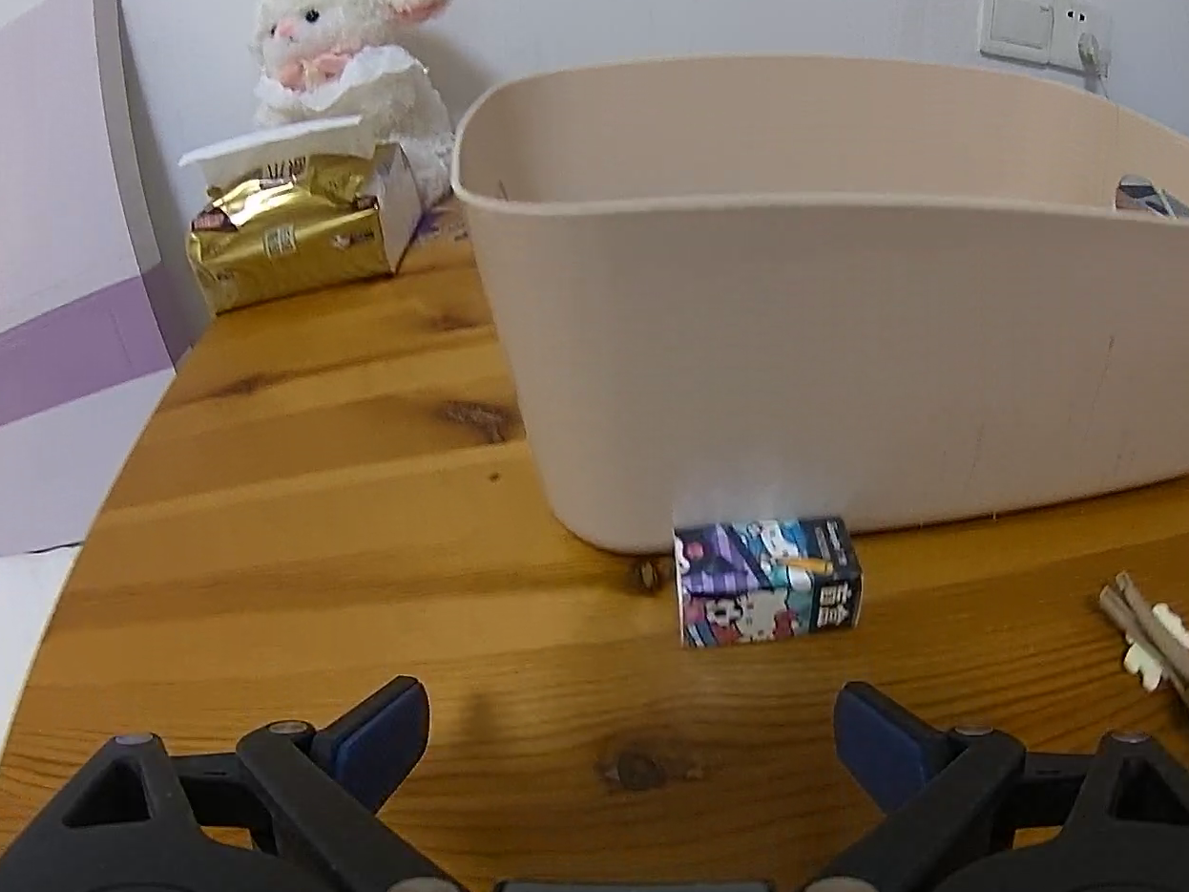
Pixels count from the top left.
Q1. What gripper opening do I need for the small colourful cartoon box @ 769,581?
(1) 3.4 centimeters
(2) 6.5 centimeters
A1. (1) 3.4 centimeters

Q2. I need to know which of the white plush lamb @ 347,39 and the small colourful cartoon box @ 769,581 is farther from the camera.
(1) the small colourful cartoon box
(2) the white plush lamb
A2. (2) the white plush lamb

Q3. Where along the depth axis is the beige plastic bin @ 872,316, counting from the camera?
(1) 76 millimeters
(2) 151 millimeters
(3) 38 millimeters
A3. (2) 151 millimeters

